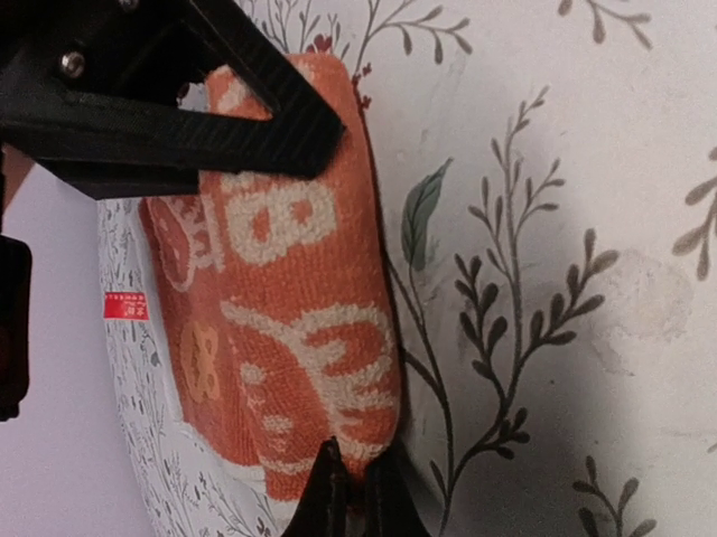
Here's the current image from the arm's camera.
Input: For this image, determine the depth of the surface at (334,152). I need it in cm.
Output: Roughly 8.5 centimeters from the viewpoint.
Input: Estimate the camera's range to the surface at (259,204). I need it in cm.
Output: The camera is 7.9 centimeters from the surface at (259,204).
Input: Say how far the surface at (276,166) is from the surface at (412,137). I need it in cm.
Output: 3.5 centimeters
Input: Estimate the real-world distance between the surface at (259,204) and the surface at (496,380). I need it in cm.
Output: Looks like 6.3 centimeters.
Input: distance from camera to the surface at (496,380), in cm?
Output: Its depth is about 7.6 centimeters.
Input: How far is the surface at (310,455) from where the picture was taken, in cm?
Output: Around 8.7 centimeters.
